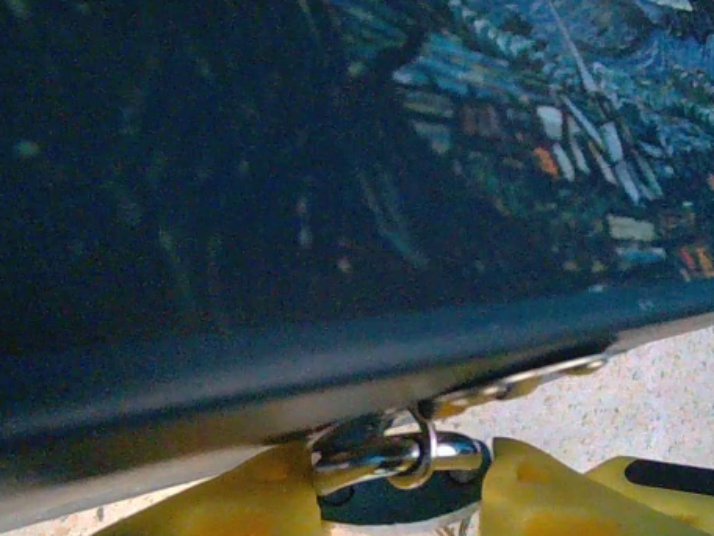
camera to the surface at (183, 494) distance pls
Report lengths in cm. Roughly 7.4 centimetres from the viewpoint.
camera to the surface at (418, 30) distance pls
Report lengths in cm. Roughly 6.3 centimetres from the viewpoint.
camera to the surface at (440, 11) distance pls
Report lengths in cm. Roughly 6.5 centimetres from the viewpoint.
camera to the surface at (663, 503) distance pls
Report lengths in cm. Roughly 12.1 centimetres from the viewpoint.
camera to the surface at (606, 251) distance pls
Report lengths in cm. Roughly 6.5 centimetres from the viewpoint.
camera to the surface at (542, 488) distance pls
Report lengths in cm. Roughly 7.5 centimetres from the viewpoint.
